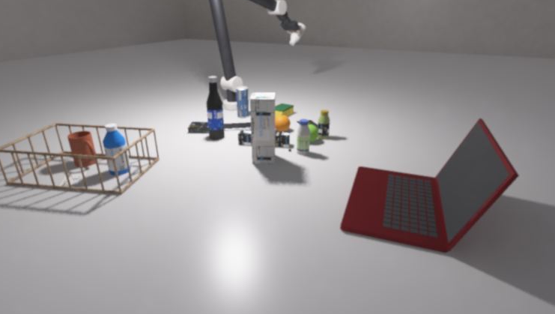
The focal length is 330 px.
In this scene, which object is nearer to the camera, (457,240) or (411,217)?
(457,240)

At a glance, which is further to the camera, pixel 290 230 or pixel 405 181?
pixel 405 181

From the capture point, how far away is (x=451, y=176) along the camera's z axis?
2.788ft

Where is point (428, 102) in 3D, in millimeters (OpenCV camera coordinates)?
(782, -285, 1733)

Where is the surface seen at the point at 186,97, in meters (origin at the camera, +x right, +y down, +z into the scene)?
(-0.502, -0.325, 1.809)

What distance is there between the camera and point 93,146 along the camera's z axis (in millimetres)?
1048

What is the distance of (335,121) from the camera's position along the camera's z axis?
4.772ft

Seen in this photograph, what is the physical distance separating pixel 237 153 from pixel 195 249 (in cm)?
49.2

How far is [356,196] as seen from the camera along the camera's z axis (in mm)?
865

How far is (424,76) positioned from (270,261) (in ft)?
7.04

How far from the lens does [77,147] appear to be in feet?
3.31

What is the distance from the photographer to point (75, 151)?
1015mm

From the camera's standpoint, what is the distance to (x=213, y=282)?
0.61 m

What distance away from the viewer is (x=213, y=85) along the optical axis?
46.33 inches

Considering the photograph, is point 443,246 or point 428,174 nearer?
point 443,246

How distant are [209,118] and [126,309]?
2.528ft

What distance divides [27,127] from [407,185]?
1.48 metres
